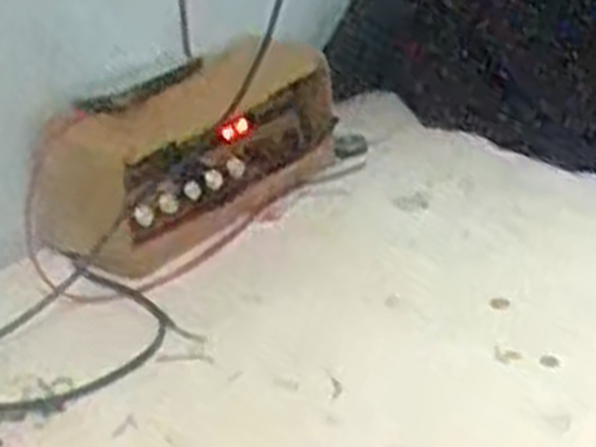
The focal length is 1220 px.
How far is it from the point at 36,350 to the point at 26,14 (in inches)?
7.15

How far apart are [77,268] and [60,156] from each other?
61 mm

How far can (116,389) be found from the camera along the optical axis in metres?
0.612

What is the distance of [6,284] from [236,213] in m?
0.139

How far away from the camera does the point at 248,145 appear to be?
2.466ft

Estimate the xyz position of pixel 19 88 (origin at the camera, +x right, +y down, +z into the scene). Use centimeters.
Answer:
(-15.7, -7.7, 70.2)

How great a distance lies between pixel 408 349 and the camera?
610 millimetres

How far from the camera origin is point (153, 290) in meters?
0.676

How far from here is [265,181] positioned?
2.484 feet

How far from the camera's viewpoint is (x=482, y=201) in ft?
2.415

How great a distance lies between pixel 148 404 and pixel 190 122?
0.583 feet

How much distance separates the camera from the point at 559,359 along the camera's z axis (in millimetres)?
585

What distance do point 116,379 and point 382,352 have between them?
0.131 meters

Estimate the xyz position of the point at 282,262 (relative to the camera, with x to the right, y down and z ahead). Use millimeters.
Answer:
(-8, 22, 698)

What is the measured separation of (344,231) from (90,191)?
0.486 ft

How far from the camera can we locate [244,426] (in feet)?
1.884

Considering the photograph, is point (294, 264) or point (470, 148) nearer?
point (294, 264)

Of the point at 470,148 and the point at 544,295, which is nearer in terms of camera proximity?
the point at 544,295

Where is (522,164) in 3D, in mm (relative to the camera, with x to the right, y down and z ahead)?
(143, -37, 769)

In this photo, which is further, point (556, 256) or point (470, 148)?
point (470, 148)
